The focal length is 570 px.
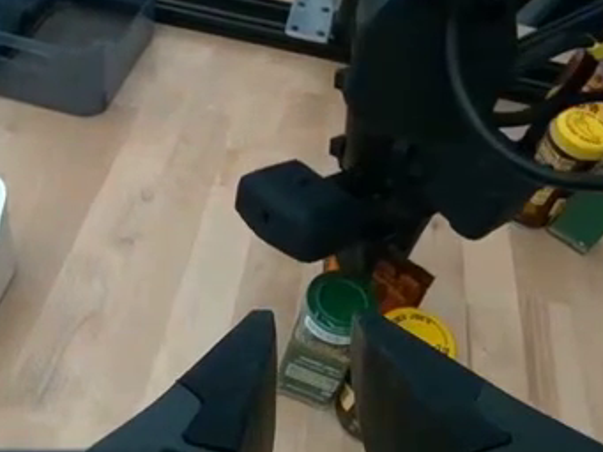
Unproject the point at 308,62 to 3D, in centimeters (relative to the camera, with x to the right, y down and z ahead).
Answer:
(0.7, -19.0, 67.5)

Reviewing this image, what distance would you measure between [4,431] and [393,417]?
358 millimetres

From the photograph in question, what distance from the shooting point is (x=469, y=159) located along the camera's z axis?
0.920 feet

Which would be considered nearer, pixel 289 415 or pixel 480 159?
pixel 480 159

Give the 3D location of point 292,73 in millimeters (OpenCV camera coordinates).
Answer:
(-11, -173, 657)

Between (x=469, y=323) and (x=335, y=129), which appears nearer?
(x=469, y=323)

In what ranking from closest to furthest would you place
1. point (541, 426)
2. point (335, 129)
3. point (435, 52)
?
point (541, 426)
point (435, 52)
point (335, 129)

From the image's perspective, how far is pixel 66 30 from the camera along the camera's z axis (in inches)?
24.61

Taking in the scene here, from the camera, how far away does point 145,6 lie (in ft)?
1.97

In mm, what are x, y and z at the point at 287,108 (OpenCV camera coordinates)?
(-16, -125, 616)

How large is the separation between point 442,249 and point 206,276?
21.6 centimetres

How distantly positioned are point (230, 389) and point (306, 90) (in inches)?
23.35

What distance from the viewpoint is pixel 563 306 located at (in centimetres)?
51.1

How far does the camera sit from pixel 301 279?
476mm

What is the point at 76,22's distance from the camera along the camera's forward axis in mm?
638

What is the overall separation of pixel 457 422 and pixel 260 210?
24.3 cm

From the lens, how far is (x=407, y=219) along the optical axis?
1.084ft

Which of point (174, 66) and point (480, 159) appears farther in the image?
point (174, 66)

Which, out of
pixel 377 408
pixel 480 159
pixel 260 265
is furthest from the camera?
pixel 260 265

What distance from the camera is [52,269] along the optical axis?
43.7cm

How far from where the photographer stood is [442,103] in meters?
0.24

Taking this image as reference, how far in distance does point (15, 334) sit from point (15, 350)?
1.3 centimetres

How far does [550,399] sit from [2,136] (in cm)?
52.1
